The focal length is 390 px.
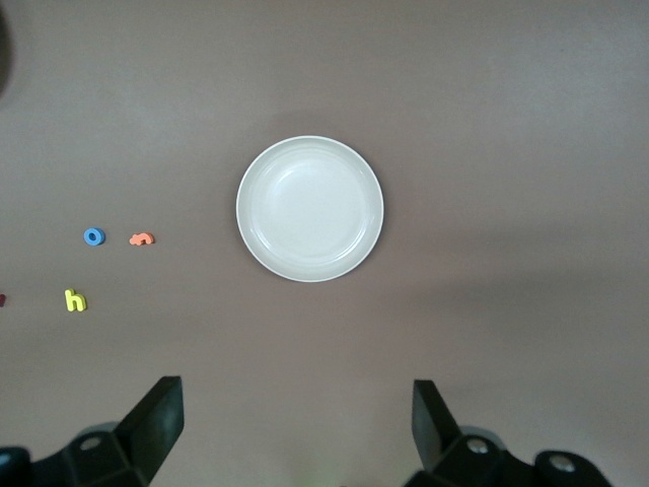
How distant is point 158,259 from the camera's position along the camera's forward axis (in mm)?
574

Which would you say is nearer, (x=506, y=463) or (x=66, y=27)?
(x=506, y=463)

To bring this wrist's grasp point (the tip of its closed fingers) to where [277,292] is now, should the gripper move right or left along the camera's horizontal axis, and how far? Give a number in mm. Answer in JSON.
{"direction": "left", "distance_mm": 63}

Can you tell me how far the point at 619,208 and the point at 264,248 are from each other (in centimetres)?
50.2

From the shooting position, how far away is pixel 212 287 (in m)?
0.583

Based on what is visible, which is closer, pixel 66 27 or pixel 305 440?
pixel 66 27

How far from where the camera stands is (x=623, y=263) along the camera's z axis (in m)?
0.562

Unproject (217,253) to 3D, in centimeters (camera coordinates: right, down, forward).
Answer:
(-15.9, 1.2, 57.1)

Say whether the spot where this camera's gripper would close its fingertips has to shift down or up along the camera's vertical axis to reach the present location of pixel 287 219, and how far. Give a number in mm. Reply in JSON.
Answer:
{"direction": "up", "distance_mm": 95}

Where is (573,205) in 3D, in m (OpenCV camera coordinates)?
(0.346, -0.056, 0.546)

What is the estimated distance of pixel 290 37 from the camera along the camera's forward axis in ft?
1.664

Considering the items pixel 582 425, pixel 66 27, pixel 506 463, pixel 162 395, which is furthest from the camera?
pixel 582 425

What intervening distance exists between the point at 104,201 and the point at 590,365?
76.4cm

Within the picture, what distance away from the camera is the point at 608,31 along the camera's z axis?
0.499 m

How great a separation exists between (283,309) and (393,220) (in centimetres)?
20.9

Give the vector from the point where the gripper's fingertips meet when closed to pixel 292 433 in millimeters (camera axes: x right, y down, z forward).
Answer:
(-45, 246, 469)

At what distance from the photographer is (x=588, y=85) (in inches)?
20.20

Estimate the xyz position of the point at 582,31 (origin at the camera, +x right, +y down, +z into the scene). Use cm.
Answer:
(32.8, -27.4, 50.0)

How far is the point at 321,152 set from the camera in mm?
528

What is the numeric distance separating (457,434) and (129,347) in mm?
611

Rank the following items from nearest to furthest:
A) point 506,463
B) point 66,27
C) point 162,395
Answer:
point 506,463 → point 162,395 → point 66,27

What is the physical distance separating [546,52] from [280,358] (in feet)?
1.852

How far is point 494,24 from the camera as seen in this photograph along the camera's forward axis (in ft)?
1.641

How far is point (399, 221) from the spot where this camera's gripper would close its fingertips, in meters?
0.419

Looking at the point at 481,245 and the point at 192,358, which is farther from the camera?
the point at 192,358

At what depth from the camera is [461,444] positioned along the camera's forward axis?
10.6cm

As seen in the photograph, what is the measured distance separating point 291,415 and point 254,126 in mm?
446
